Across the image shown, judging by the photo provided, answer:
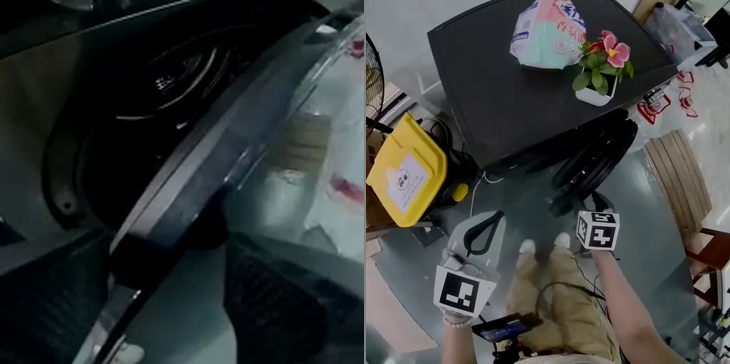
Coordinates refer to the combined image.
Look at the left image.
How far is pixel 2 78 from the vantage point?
0.532 feet

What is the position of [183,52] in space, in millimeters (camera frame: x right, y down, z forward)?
(1, -103, 190)

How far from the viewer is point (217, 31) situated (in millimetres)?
189

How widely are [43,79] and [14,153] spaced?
0.088 m

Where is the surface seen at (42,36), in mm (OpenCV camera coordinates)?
(-100, -98, 149)

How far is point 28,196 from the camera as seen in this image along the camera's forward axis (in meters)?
0.273

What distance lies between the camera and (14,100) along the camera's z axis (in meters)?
0.180

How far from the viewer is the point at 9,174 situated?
24.0 cm

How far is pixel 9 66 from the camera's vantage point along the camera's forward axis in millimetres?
157

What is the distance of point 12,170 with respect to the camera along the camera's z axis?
0.238m

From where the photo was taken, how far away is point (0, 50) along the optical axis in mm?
146
